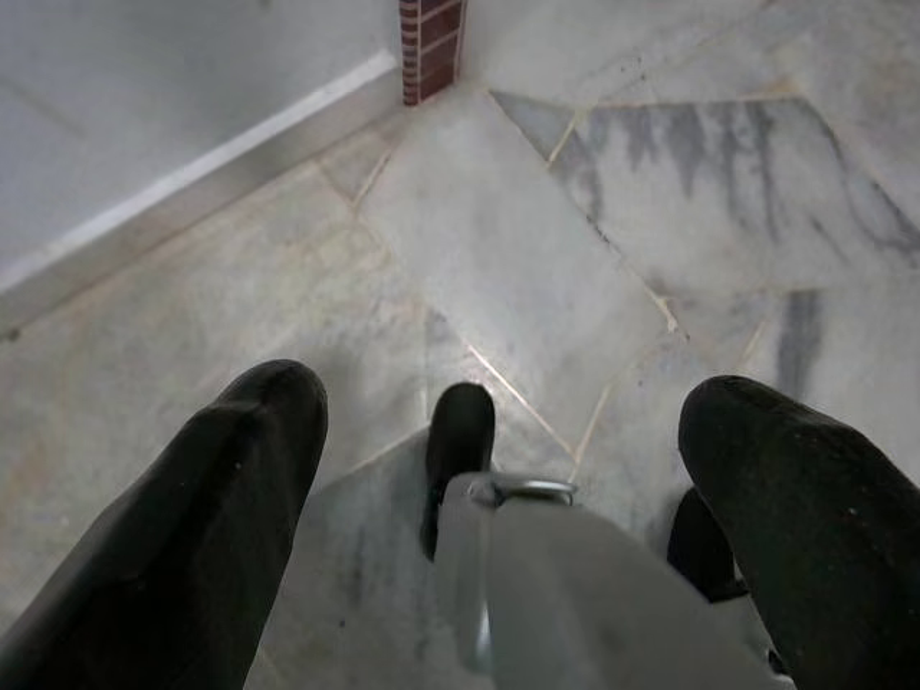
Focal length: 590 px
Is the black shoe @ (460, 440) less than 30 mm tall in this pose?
No.

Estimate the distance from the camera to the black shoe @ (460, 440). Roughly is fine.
606 mm.

